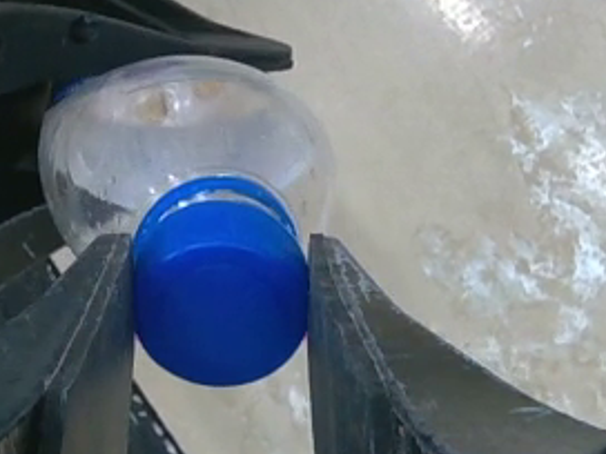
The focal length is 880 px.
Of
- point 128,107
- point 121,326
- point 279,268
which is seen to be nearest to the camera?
point 121,326

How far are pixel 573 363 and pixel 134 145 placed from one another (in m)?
0.311

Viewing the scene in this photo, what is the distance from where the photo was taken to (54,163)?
0.232 metres

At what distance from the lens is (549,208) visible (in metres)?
0.465

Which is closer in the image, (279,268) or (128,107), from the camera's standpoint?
(279,268)

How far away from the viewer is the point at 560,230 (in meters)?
0.464

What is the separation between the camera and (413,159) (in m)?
0.483

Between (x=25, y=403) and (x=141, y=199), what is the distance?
14.3 cm

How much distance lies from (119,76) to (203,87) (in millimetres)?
24

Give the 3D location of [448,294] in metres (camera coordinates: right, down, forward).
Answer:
(0.076, 0.035, 0.476)

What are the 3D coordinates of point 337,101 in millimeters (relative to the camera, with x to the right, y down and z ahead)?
(19, -71, 494)

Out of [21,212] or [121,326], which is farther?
[21,212]

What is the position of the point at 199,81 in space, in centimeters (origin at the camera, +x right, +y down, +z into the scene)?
(-2.8, -3.9, 22.9)

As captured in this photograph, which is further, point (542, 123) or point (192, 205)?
point (542, 123)

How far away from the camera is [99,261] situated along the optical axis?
132 millimetres

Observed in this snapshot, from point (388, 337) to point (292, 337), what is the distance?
1.1 cm

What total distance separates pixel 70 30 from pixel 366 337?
0.155 meters

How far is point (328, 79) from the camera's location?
495mm

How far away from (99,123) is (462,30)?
0.300 m

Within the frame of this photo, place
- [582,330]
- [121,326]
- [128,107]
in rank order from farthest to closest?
[582,330], [128,107], [121,326]

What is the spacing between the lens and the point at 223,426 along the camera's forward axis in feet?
1.633

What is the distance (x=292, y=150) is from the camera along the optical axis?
22.7cm

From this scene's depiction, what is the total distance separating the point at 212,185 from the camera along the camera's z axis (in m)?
0.153
